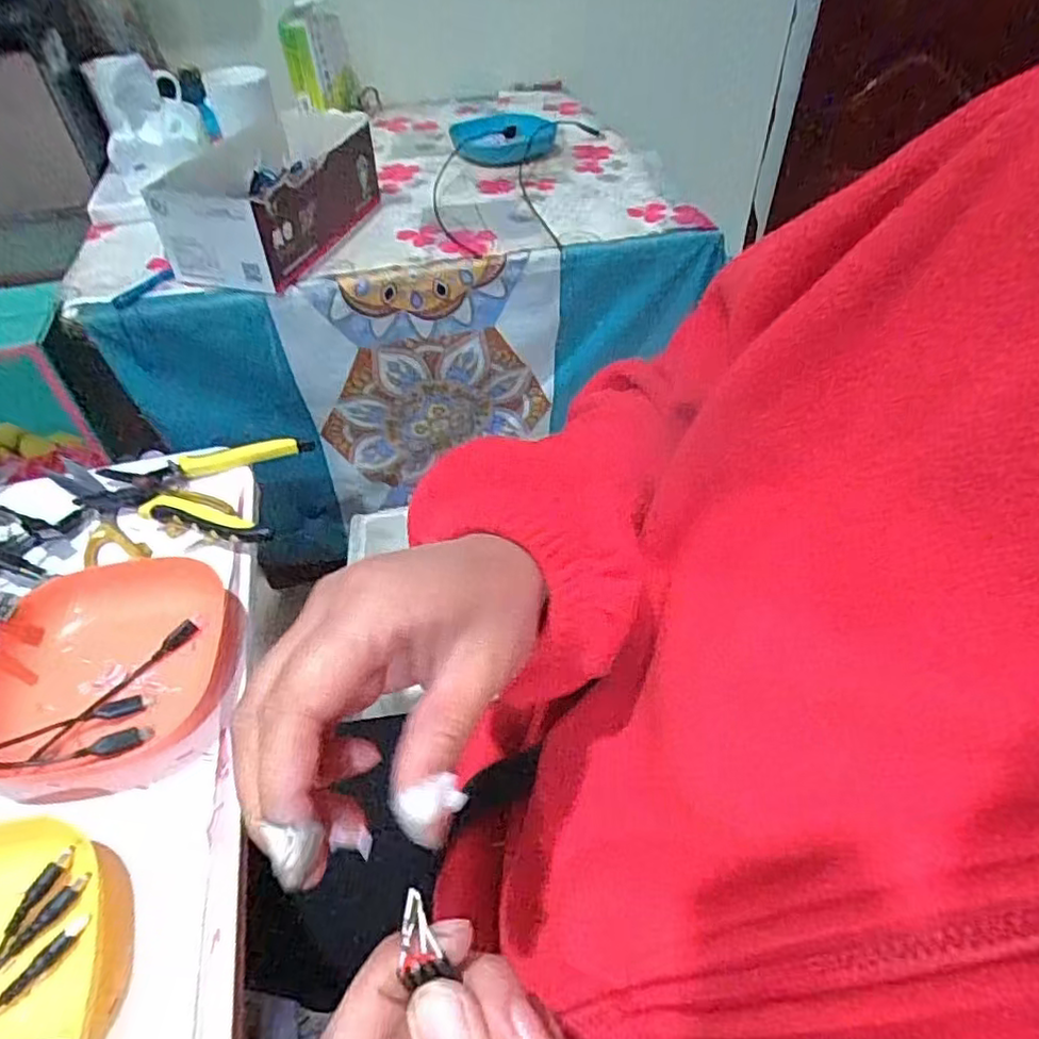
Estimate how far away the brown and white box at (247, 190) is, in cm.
74.1
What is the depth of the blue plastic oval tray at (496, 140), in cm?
94.0
